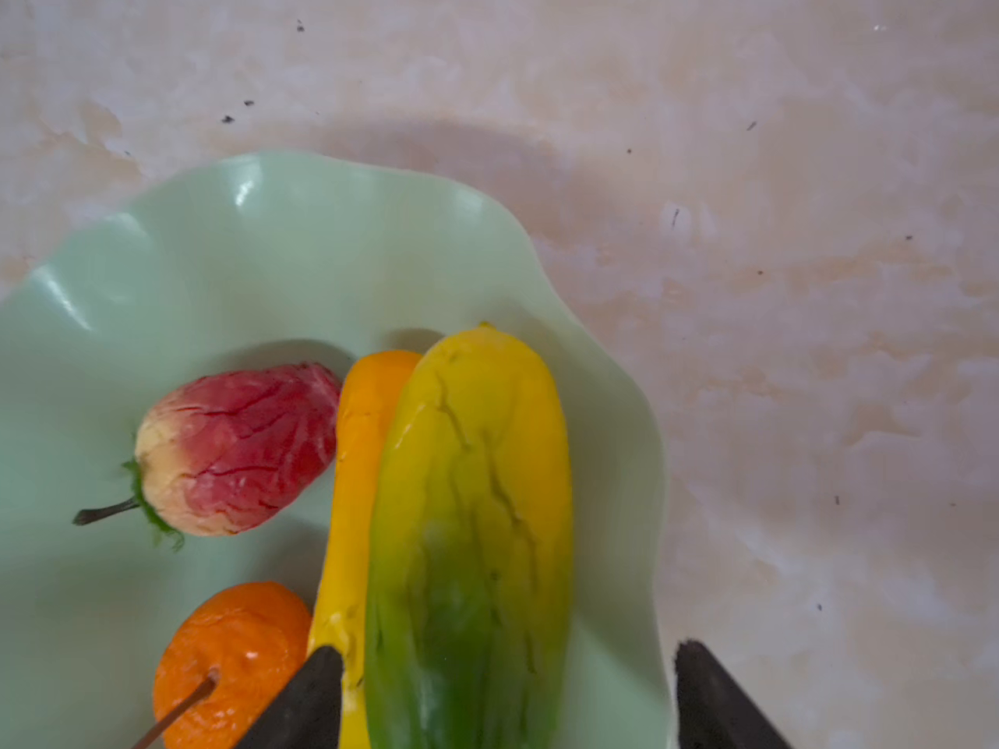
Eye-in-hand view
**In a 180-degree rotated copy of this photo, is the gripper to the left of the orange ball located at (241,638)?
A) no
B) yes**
B

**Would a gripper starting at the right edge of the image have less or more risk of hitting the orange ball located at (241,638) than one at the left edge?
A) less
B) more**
A

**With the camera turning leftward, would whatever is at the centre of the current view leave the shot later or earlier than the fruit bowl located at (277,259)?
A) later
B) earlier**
B

